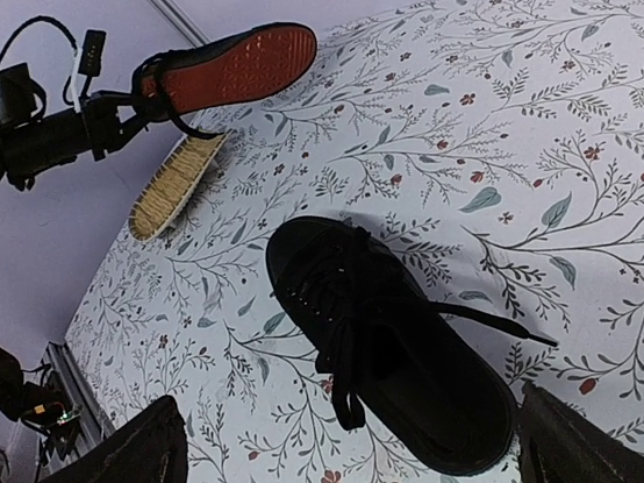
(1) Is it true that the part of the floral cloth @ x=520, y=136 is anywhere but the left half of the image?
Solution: yes
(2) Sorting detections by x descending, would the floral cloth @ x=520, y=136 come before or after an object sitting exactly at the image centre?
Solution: before
